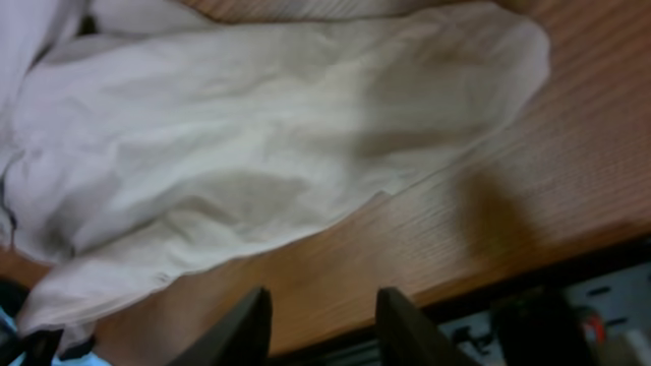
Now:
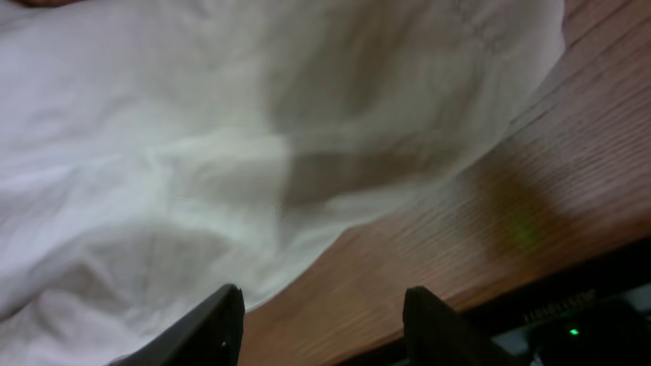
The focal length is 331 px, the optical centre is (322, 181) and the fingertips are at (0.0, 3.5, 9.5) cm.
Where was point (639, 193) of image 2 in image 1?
[580, 218]
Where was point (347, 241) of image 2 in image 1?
[369, 221]
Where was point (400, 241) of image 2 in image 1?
[407, 228]
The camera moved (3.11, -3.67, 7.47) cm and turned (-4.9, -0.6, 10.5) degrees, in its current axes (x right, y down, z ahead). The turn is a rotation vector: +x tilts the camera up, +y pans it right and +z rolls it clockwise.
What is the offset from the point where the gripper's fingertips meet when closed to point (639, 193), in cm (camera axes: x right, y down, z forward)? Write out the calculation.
Same point in image 1: (580, 218)
Lens distortion: small
With the camera's turn undone = (580, 218) rotated by (4.9, 0.6, -10.5) degrees = (586, 142)
Shift in x = 586 - 639 = -53 px
Pixels from centre = 586 - 322 = 264 px
Depth = (focal length * move right - pixels from centre * move ahead) / shift = (331 * 3.11 - 264 * 7.47) / (-53) = (1029.41 - 1972.08) / (-53) = -942.67 / (-53) = 17.8 cm
Right of the camera ~ 17.2 cm
Down from the camera ~ 0.6 cm
Offset = (right, down, depth) - fingertips = (17.2, 0.6, 17.8) - (0.0, 3.5, 9.5) = (17.2, -2.9, 8.3) cm
Would the fingertips close on that exact spot? no
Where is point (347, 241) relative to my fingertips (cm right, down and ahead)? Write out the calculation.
Same point in image 1: (369, 221)
Lens distortion: small
With the camera's turn undone = (369, 221) rotated by (4.9, 0.6, -10.5) degrees = (376, 183)
Shift in y = 183 - 241 = -58 px
Pixels from centre = 183 - 181 = 2 px
Depth = (focal length * move down - pixels from centre * move ahead) / shift = (331 * (-3.67) - 2 * 7.47) / (-58) = (-1214.77 - 14.94) / (-58) = -1229.71 / (-58) = 21.2 cm
Right of the camera = (x - centre x) * depth / focal length = (347 - 322) * 21.2 / 331 = 1.6 cm
Down from the camera = (y - centre y) * depth / focal length = (241 - 181) * 21.2 / 331 = 3.8 cm
Offset = (right, down, depth) - fingertips = (1.6, 3.8, 21.2) - (0.0, 3.5, 9.5) = (1.6, 0.3, 11.7) cm
Would the fingertips close on that exact spot? no
